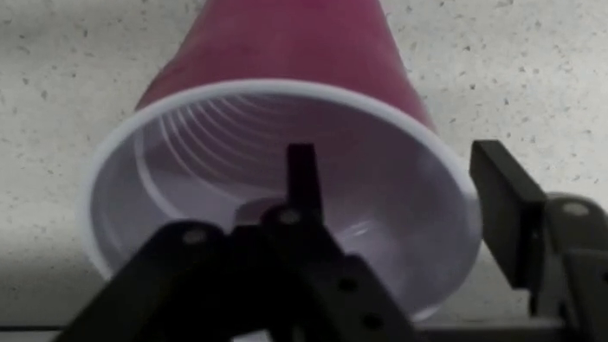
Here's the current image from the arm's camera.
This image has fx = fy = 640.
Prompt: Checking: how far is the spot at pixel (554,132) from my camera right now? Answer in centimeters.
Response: around 27.3 cm

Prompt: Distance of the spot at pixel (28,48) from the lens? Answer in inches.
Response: around 9.8 in

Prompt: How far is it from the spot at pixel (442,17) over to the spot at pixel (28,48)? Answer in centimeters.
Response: around 16.4 cm

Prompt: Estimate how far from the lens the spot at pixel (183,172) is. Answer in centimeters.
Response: around 17.4 cm

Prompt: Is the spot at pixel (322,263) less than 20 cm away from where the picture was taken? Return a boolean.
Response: true

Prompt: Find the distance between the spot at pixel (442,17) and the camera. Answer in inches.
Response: around 9.3 in

